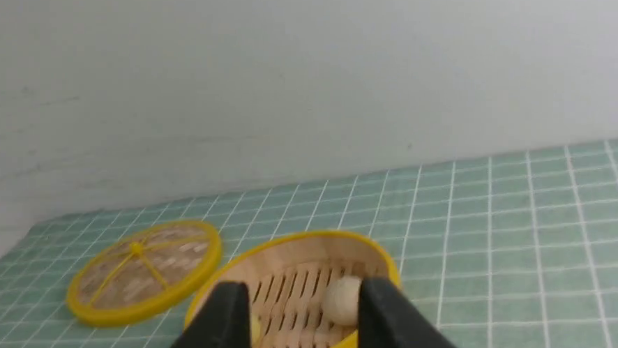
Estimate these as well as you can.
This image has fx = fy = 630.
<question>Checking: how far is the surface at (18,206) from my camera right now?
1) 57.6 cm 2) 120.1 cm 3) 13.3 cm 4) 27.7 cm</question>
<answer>2) 120.1 cm</answer>
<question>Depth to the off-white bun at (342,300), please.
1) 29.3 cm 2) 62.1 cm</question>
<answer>2) 62.1 cm</answer>
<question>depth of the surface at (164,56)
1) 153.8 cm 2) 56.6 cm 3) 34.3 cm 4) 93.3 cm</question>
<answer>4) 93.3 cm</answer>
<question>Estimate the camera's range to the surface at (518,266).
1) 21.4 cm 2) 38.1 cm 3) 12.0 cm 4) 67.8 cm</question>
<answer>4) 67.8 cm</answer>
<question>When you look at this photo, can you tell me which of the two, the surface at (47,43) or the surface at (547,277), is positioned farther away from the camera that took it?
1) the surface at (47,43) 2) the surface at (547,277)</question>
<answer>1) the surface at (47,43)</answer>
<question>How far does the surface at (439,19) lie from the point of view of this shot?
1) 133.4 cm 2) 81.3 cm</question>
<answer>2) 81.3 cm</answer>
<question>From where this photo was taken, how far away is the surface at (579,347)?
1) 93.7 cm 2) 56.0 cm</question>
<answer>2) 56.0 cm</answer>
